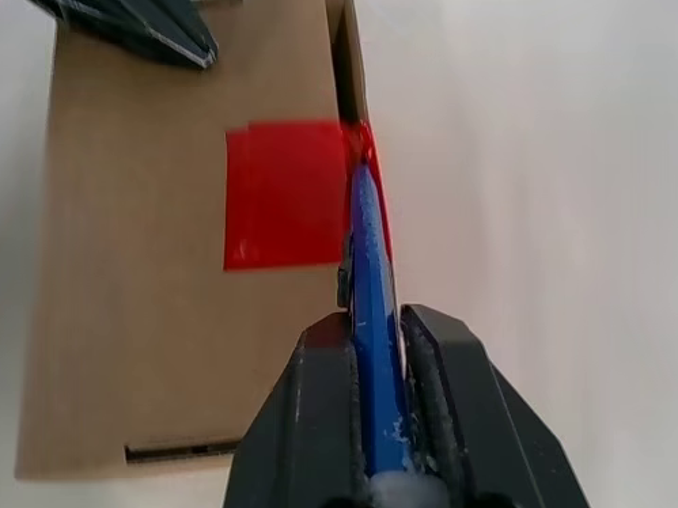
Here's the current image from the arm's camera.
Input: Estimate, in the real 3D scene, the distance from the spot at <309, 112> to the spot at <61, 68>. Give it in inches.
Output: 3.1 inches
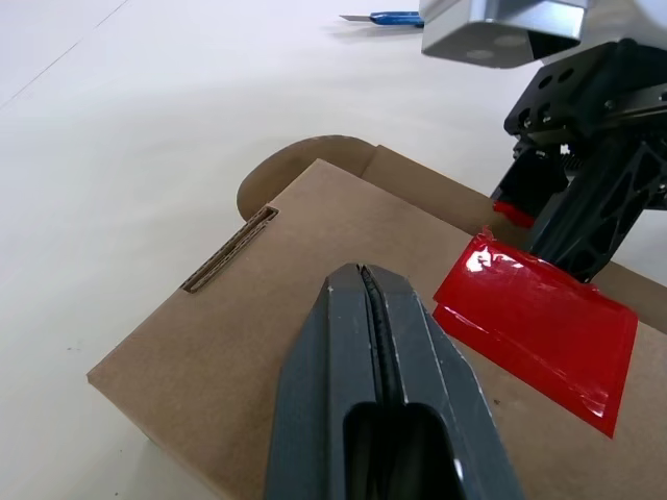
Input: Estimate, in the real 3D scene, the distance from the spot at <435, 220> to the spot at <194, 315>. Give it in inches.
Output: 2.8 inches
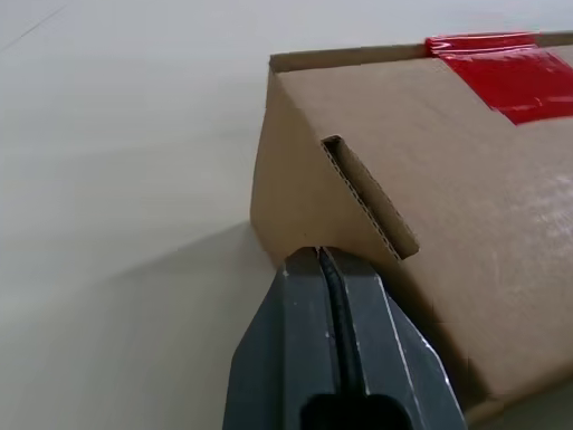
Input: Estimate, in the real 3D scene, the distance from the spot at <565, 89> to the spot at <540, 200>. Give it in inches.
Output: 2.1 inches
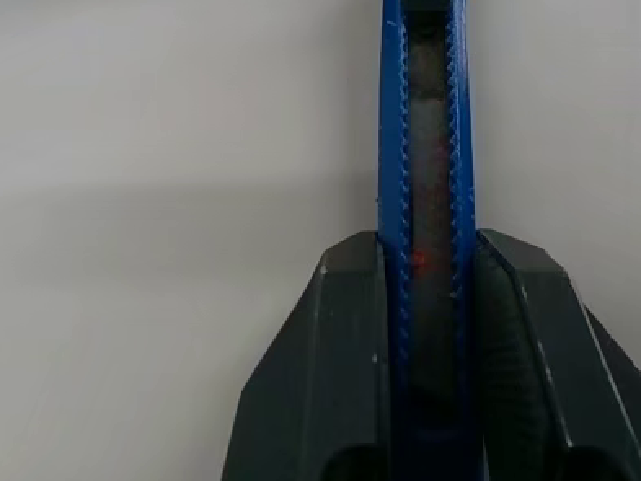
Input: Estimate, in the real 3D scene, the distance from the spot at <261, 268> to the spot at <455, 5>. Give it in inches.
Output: 2.2 inches
